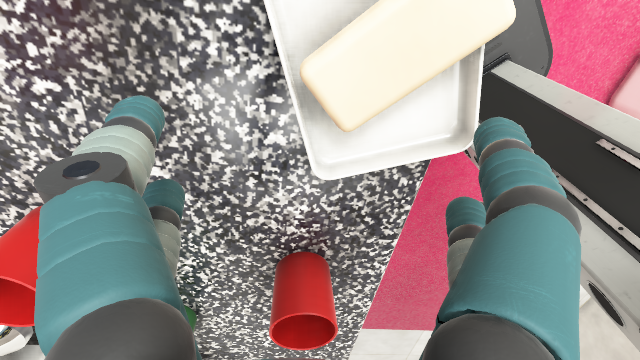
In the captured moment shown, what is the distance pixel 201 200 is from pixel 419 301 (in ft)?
5.89

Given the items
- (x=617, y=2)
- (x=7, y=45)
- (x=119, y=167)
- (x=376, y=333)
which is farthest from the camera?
(x=376, y=333)

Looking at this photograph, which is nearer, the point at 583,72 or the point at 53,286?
the point at 53,286

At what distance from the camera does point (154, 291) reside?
4.9 cm

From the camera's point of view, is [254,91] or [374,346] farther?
[374,346]

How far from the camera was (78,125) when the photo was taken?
9.40 inches

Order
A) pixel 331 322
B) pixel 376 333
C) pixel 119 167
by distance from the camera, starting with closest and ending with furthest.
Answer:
pixel 119 167, pixel 331 322, pixel 376 333

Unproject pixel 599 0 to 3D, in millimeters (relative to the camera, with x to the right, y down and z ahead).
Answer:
(853, -548, 944)

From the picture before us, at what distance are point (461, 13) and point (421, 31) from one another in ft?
0.07

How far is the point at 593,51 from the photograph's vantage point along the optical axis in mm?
1032

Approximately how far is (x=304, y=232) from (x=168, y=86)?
180mm

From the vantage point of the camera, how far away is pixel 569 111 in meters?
0.57

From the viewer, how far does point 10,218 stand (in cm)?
28.6

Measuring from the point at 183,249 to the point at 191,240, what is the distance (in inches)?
0.66

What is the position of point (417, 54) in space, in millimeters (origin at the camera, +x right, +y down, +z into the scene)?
(56, -72, 178)

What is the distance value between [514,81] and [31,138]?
33.52 inches

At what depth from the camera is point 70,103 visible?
229 millimetres

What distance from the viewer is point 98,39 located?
0.21 m

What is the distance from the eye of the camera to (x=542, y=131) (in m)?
0.58

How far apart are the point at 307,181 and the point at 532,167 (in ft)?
0.69

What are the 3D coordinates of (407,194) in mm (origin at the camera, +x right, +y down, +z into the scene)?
(84, 14, 297)

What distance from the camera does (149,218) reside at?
67 millimetres

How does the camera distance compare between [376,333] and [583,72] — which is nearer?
[583,72]
